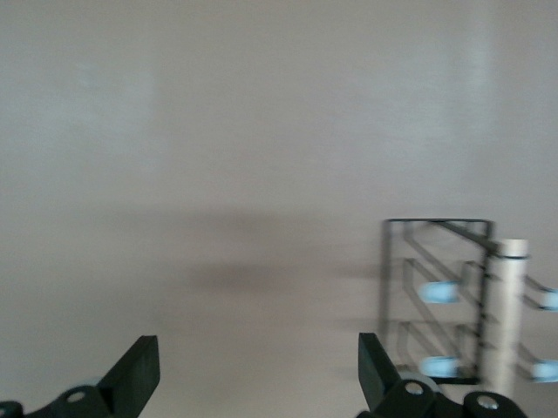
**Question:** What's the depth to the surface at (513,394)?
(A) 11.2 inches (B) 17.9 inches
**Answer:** B

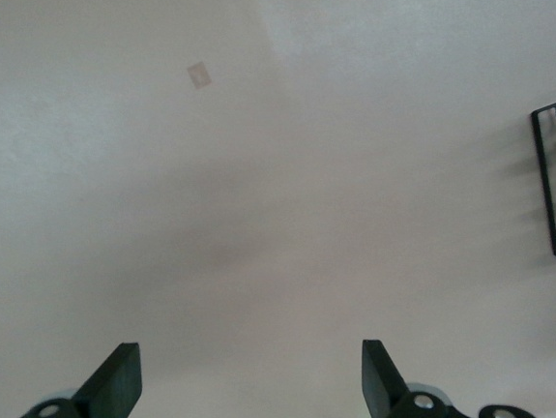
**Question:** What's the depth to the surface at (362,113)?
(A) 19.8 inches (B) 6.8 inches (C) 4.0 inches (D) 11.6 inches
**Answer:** A

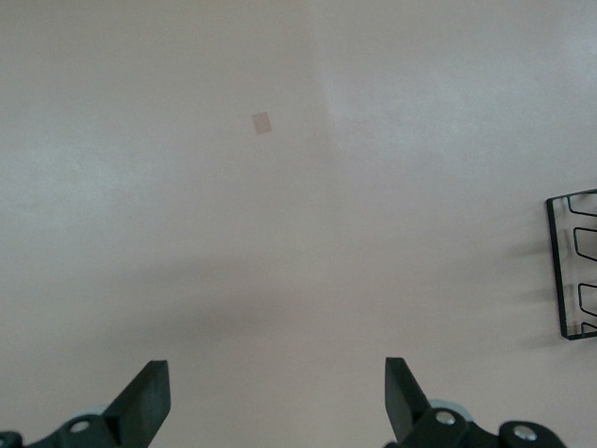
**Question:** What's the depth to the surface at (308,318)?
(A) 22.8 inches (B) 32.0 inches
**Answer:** A

